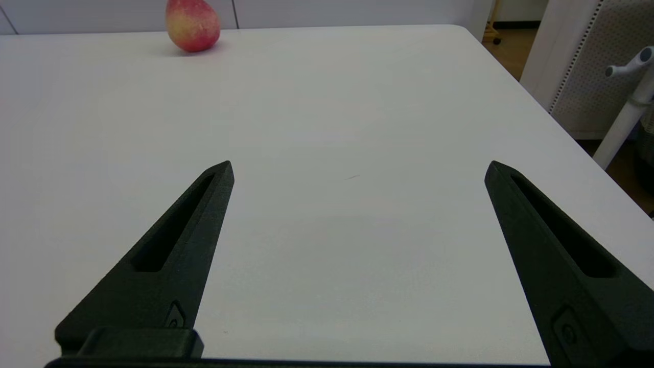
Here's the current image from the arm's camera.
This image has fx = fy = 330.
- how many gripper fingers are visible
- two
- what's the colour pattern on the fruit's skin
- mottled red and yellow
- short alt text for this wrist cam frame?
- Gripper over a mostly empty white table
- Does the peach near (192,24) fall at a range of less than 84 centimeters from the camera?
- yes
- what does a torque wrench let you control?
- how tightly a fastener is turned
